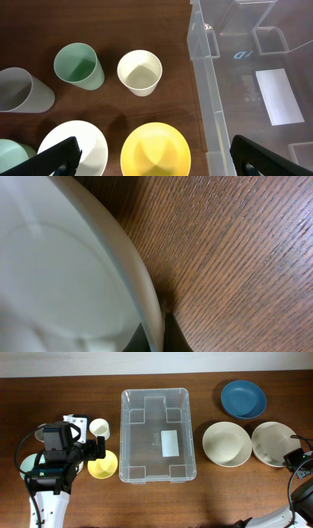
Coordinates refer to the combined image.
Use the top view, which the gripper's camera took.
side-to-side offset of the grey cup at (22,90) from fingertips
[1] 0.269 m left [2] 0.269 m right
[1]
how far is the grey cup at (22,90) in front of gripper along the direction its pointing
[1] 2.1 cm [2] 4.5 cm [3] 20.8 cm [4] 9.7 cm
[3]
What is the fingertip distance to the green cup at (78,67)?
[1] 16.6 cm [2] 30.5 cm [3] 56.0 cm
[2]
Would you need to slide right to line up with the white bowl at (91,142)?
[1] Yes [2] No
[2]
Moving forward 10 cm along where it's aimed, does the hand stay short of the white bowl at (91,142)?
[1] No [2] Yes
[2]
